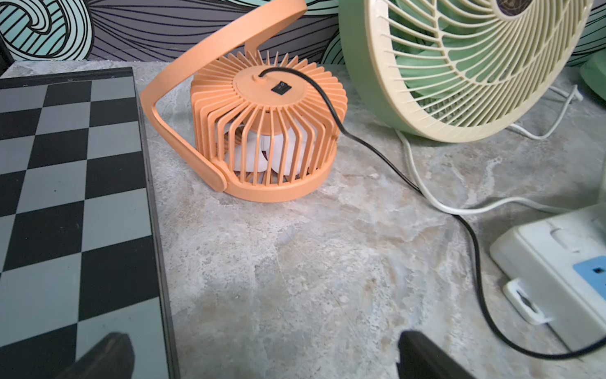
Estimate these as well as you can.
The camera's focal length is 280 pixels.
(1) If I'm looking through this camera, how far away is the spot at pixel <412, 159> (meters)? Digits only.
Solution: 0.276
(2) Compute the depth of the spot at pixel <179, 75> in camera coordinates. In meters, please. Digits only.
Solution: 0.167
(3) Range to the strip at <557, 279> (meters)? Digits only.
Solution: 0.191
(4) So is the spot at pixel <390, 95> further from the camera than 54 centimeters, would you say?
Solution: no
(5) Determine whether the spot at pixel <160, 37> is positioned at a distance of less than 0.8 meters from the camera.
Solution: yes
